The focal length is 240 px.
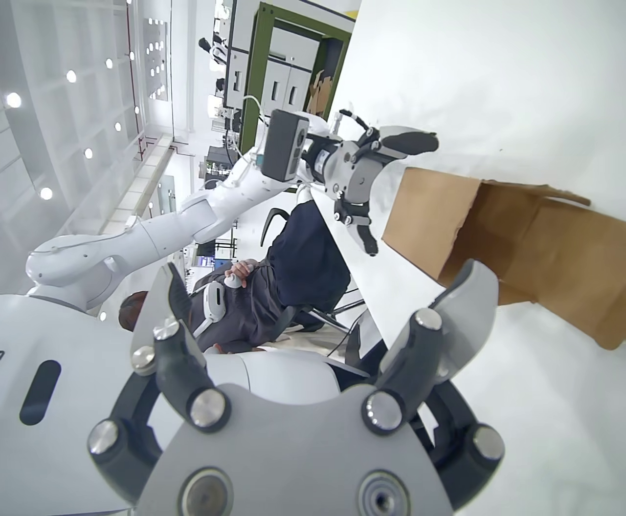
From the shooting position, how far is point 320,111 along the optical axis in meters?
0.915

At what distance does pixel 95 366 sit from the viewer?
0.907ft

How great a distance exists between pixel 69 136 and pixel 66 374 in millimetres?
5650

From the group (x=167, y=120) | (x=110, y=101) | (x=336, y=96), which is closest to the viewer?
(x=336, y=96)

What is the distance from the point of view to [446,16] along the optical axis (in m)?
0.260

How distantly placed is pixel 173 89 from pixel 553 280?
7.096 metres

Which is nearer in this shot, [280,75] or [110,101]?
[280,75]

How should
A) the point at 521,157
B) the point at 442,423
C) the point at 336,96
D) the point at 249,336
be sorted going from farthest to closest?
the point at 249,336, the point at 336,96, the point at 521,157, the point at 442,423

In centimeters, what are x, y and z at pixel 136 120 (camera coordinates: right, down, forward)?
(-424.9, -301.8, 558.6)

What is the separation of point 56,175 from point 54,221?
2.607ft

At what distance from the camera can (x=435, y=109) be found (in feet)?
0.924

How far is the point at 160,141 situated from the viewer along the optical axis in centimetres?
590.5

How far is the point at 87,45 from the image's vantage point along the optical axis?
3.700 m

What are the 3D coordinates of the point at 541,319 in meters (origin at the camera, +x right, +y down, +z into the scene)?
(0.194, 0.065, 0.175)

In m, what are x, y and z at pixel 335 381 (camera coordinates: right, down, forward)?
(0.057, 0.282, 0.458)

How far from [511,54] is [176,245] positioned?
22.31 inches

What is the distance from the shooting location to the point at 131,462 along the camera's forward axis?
0.166 feet

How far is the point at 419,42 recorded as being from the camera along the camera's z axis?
30.2cm

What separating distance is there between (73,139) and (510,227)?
6.020 metres

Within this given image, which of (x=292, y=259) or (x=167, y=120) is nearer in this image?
(x=292, y=259)

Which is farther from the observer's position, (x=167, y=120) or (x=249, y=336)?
(x=167, y=120)

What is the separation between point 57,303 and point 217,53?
4071mm

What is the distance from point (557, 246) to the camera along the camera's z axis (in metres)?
0.162
